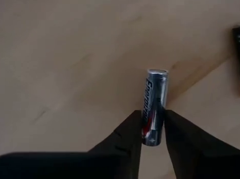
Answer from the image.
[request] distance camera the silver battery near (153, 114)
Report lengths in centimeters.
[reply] 9.4 centimeters
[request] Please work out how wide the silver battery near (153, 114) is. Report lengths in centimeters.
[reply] 1.2 centimeters
